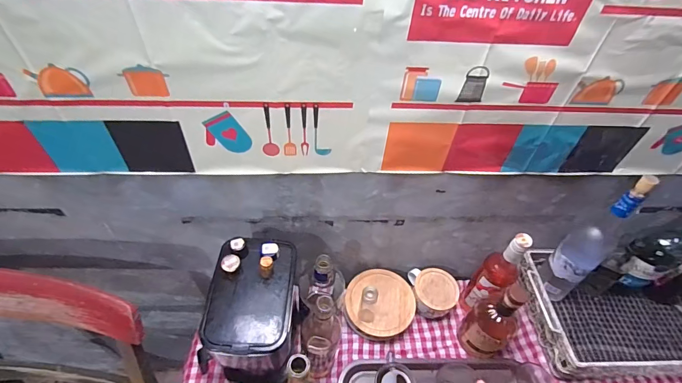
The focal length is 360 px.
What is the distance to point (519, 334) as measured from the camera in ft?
2.624

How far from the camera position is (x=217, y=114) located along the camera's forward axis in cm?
51.8

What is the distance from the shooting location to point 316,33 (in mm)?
441

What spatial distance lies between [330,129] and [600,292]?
736mm

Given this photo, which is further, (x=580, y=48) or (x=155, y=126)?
(x=155, y=126)

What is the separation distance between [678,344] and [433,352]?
524 millimetres

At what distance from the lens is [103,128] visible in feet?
1.722

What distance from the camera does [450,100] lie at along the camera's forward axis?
1.713 feet

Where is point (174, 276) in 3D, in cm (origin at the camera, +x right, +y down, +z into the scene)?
(-38.9, 19.8, 84.4)

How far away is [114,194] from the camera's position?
0.618m

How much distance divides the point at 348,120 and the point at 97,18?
1.076 feet

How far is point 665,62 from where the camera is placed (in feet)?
1.604

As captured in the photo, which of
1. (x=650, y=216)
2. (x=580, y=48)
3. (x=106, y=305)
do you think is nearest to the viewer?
(x=580, y=48)

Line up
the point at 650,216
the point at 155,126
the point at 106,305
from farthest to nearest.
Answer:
the point at 650,216 → the point at 106,305 → the point at 155,126

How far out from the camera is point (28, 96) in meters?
0.476

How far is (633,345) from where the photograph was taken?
30.22 inches

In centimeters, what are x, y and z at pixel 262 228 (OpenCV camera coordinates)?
(-15.7, 7.5, 72.6)

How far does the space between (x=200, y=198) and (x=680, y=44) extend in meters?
0.753

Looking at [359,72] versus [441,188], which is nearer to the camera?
[359,72]

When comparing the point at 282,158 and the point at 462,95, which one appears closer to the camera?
the point at 462,95

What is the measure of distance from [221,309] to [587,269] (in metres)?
0.701

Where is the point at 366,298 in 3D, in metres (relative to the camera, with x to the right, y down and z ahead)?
(0.051, 0.213, 0.716)

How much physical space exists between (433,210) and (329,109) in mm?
318
